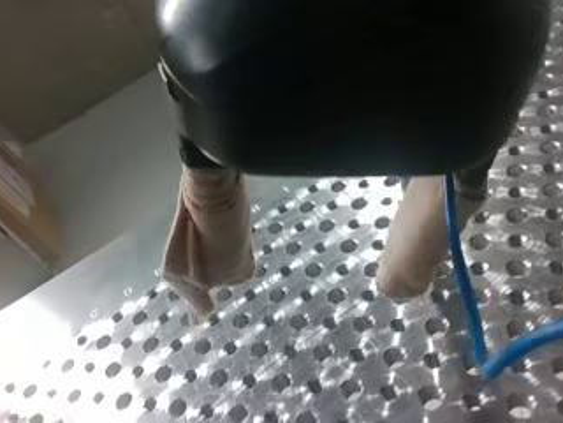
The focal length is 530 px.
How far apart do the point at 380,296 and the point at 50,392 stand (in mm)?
157

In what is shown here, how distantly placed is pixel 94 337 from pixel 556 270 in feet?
0.682

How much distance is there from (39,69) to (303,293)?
2.157m

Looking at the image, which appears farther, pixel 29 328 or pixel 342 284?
pixel 29 328

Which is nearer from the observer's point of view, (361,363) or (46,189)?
(361,363)

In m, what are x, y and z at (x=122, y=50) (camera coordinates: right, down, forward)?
(-0.651, -0.658, 2.229)

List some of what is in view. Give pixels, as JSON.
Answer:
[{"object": "blue cable", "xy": [463, 265]}]

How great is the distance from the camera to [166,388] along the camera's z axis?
0.223 metres

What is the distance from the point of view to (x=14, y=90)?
2.066 m

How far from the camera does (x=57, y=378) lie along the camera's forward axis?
0.250 m

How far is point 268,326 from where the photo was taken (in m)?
0.227

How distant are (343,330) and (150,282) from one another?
0.112 meters

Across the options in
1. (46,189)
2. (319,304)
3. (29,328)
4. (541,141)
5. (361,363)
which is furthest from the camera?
(46,189)

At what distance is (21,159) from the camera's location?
177.7 centimetres

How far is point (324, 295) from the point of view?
229 millimetres

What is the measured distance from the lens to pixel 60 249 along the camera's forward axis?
1.500 m

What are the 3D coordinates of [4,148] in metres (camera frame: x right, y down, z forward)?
(-0.847, -0.190, 1.665)

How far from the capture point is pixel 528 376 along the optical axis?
0.569 feet
